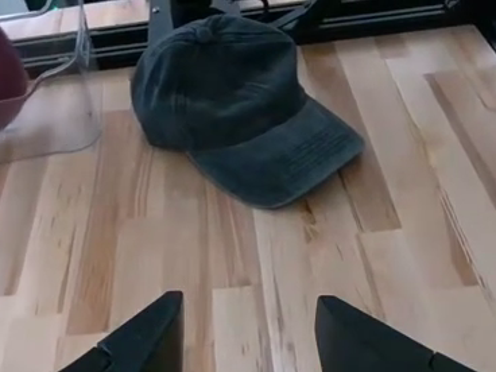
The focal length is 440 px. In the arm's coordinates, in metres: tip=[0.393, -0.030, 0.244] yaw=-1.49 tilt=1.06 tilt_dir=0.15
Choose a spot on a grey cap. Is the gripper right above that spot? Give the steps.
Grey cap: at (239, 104)
Spot straight below the gripper: below the picture
Offset right in the picture: about -0.011 m
Offset up in the picture: about 0.328 m
Picture right, in the arm's axes = (cos(yaw), sin(yaw)) = (cos(-1.49), sin(-1.49)) = (0.081, -0.997)
Picture up, in the arm's axes = (-sin(yaw), cos(yaw)) = (0.997, 0.081)
Move = offset right * picture right + offset up * picture up = -0.011 * (0.081, -0.997) + 0.328 * (0.997, 0.081) = (0.326, 0.038) m
Target = tip + move = (0.393, -0.030) + (0.326, 0.038) = (0.719, 0.008) m
Length of the move = sqrt(0.326^2 + 0.038^2) = 0.328 m
Lined up (within 0.02 m)? 0.328 >= 0.02, so no
